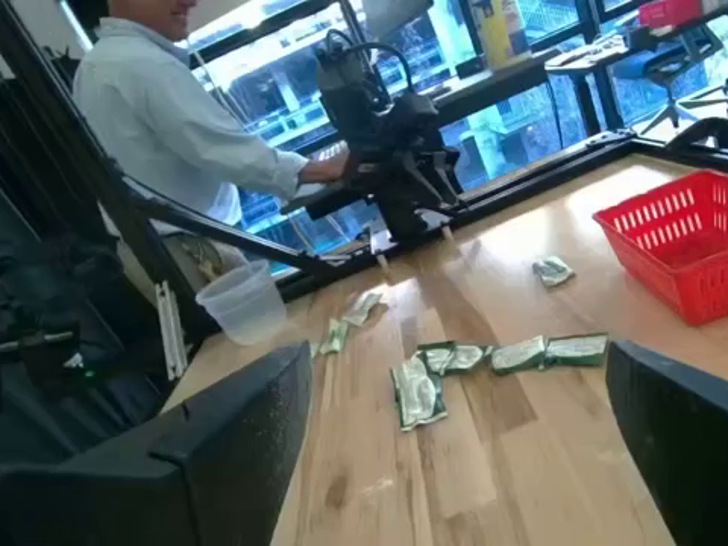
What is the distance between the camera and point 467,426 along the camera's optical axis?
351 mm

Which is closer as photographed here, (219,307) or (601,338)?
(601,338)

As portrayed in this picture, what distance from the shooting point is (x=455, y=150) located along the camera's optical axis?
2.195ft

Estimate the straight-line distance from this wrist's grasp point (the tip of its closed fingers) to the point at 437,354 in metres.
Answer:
0.34

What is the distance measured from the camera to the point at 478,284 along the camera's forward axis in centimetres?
54.5

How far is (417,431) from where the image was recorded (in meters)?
0.37

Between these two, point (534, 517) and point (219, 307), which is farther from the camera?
point (219, 307)

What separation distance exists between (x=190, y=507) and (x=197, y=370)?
668mm

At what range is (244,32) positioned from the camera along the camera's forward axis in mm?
2676

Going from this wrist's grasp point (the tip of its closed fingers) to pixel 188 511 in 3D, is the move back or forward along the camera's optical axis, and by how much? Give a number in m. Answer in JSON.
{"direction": "back", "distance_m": 0.044}

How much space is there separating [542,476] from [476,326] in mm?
197

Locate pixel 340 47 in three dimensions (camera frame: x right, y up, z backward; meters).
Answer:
(-0.027, 0.272, -0.599)

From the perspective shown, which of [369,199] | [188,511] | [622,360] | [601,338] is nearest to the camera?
[188,511]

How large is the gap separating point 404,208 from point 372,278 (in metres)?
0.12

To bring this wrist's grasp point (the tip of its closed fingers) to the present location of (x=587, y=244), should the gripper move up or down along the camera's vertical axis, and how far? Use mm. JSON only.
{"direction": "up", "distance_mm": 50}

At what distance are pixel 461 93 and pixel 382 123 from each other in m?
0.79

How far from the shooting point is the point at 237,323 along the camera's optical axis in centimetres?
67.6

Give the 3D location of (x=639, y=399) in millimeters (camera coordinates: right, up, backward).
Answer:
(52, -24, -87)

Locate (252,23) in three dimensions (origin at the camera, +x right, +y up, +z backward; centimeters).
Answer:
(-57.8, 131.2, -265.5)

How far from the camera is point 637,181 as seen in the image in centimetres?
60.3

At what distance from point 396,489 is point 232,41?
111.41 inches

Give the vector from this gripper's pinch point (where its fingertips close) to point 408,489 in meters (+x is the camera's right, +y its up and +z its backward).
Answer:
(0.008, -0.125, -0.217)

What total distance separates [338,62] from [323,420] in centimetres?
41.4

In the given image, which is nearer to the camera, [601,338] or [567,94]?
[601,338]

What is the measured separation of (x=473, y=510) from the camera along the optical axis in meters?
0.29

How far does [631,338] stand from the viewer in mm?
351

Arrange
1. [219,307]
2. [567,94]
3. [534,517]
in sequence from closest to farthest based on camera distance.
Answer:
1. [534,517]
2. [219,307]
3. [567,94]
